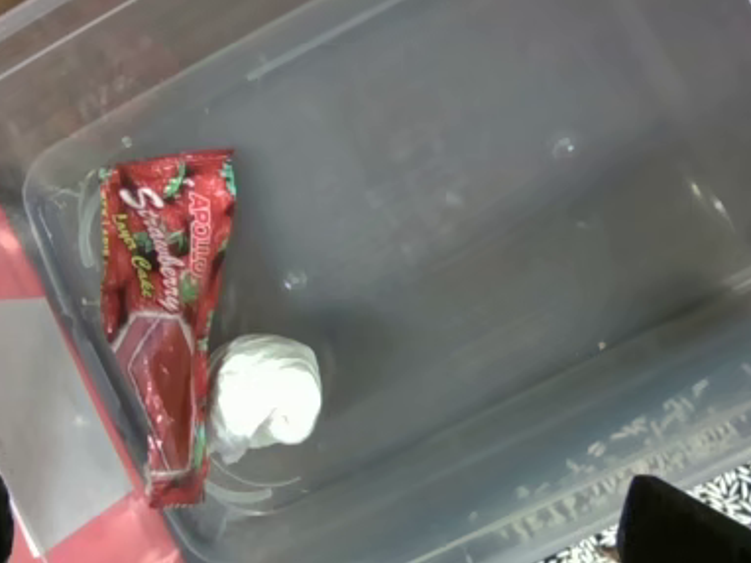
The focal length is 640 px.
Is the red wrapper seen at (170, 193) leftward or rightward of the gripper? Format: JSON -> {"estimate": "left"}
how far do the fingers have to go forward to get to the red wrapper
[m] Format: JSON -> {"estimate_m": 0.177}
